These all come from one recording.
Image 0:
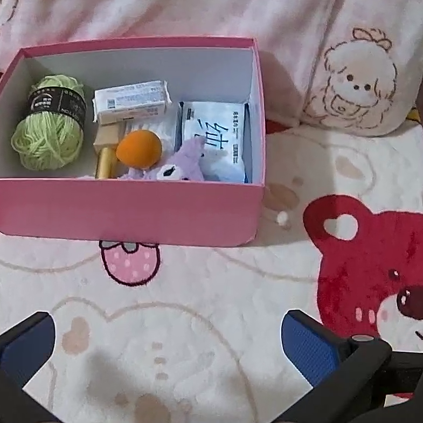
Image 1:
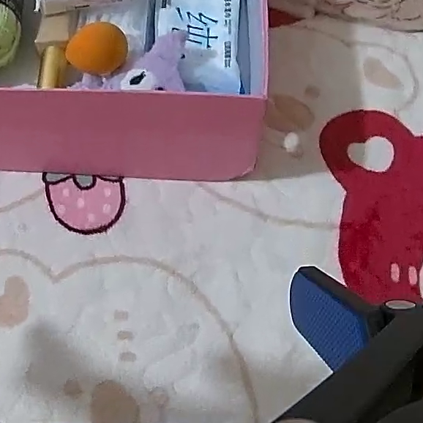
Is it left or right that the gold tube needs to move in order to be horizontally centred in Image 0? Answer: right
